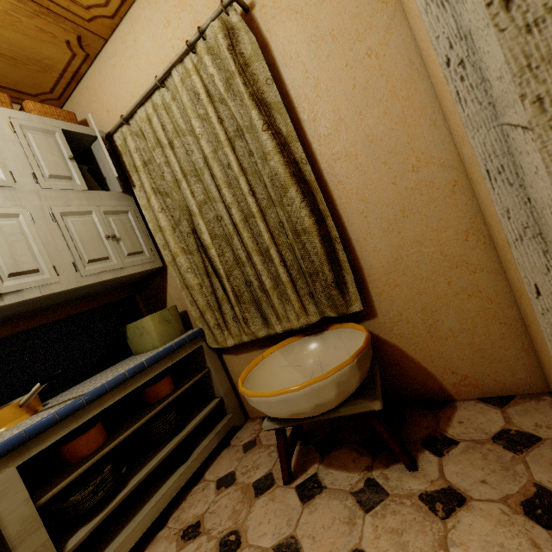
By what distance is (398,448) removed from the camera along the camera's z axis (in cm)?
117

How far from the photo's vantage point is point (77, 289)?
163 cm

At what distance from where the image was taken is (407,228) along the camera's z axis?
4.50 ft

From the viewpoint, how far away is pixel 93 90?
211 centimetres

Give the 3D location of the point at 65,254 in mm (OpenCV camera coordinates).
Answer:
(-1225, -123, 1609)

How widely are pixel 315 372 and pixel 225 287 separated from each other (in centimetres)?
76

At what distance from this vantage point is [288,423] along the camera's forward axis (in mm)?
1283

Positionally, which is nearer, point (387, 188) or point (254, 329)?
point (387, 188)

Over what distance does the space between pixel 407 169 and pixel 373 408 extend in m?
1.10

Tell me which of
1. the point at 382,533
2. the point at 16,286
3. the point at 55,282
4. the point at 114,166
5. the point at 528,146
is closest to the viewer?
the point at 528,146

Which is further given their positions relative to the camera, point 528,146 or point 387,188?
point 387,188

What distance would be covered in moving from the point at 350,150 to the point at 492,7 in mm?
931

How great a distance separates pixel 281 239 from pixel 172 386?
1.23 m

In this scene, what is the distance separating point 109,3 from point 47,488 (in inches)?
105

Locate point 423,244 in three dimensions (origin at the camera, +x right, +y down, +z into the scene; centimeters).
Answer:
(73, -15, 136)

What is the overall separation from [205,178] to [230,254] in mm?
511

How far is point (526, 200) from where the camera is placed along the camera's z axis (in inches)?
25.0

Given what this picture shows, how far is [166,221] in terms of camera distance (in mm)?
1941

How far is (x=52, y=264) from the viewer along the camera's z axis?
1.54 metres

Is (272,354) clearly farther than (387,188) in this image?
Yes

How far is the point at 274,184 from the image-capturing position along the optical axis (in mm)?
1471

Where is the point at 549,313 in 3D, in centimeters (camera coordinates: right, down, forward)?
(66, 9, 67)

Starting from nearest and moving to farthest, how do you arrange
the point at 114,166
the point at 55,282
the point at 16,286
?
1. the point at 16,286
2. the point at 55,282
3. the point at 114,166
